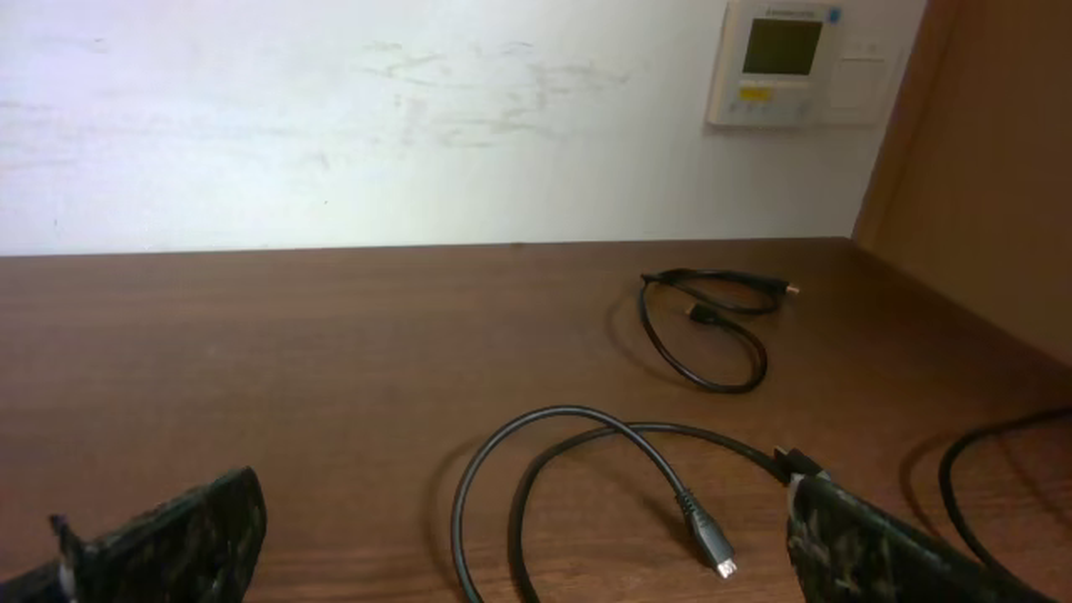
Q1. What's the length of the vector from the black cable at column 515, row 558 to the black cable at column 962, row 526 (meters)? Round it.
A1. approx. 0.25 m

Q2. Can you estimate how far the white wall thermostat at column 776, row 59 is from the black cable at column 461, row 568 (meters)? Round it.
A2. approx. 0.58 m

